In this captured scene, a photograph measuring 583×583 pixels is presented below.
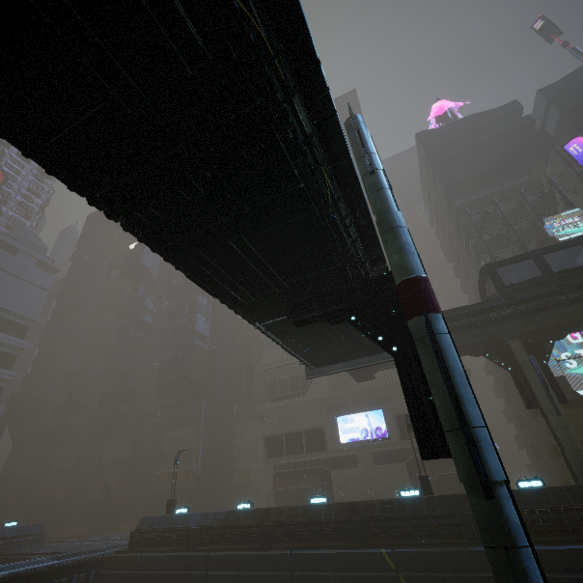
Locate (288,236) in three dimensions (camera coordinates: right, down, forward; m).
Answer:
(-0.09, -1.36, 7.76)

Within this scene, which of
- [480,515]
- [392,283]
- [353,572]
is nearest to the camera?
[480,515]

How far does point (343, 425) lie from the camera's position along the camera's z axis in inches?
1358

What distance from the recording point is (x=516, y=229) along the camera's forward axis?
3396 centimetres

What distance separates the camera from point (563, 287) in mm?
19038

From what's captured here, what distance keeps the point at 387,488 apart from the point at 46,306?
2895 inches

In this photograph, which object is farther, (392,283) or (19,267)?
(19,267)

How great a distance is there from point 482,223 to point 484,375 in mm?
46280

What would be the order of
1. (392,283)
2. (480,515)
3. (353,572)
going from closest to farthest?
(480,515), (392,283), (353,572)

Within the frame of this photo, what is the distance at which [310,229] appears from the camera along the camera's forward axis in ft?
24.9

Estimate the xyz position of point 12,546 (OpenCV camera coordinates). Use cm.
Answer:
(-2704, 2469, 2896)

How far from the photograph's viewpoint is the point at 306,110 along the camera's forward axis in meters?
6.01

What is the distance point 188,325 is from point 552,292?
4302cm

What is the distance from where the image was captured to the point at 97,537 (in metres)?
36.1

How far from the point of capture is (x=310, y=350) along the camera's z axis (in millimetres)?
14044

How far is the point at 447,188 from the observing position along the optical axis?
39.0m

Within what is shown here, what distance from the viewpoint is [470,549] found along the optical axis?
49.6ft

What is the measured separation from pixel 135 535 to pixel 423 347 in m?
28.1

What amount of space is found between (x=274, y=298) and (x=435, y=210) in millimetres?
46908

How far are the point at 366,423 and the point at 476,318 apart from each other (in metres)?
18.4

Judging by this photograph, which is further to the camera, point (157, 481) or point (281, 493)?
point (157, 481)

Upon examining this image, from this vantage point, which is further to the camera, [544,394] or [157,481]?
[157,481]

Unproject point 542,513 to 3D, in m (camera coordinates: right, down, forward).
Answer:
(12.25, 10.81, 15.22)
